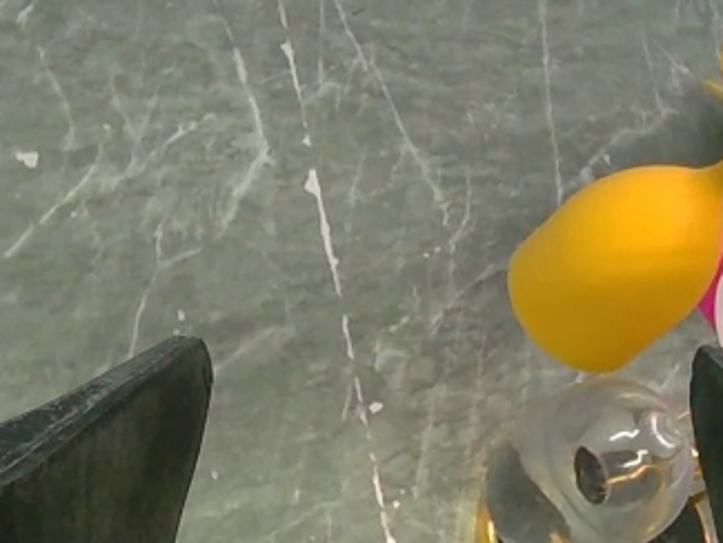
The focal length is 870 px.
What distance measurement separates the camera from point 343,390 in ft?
1.76

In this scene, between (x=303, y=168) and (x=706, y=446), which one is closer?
(x=706, y=446)

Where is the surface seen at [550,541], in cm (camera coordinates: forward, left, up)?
(36.3, -8.0, -11.4)

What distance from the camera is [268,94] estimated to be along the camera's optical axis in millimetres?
633

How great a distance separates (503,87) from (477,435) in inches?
12.07

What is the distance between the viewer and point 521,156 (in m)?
0.68

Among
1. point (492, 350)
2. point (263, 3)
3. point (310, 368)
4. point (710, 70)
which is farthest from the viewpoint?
point (710, 70)

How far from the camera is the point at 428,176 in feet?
2.10

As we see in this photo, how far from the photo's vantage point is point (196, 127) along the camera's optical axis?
1.965 ft

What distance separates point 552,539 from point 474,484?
0.571 feet

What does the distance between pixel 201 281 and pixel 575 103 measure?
1.212 feet

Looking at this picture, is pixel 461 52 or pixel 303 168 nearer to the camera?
pixel 303 168

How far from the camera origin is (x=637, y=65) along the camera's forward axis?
2.582 ft

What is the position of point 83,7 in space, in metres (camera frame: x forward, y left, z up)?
(0.618, 0.190, 0.182)

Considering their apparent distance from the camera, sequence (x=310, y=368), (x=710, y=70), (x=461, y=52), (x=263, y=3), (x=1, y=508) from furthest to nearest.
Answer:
(x=710, y=70), (x=461, y=52), (x=263, y=3), (x=310, y=368), (x=1, y=508)

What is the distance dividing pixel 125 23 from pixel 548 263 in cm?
37.6

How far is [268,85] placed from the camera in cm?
63.6

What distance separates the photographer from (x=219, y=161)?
1.941ft

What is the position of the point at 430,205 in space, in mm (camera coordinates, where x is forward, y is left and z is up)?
(629, -51, 48)

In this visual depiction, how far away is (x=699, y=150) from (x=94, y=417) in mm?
740

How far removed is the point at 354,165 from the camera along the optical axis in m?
0.62

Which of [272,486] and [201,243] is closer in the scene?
[272,486]

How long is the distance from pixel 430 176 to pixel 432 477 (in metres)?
0.23
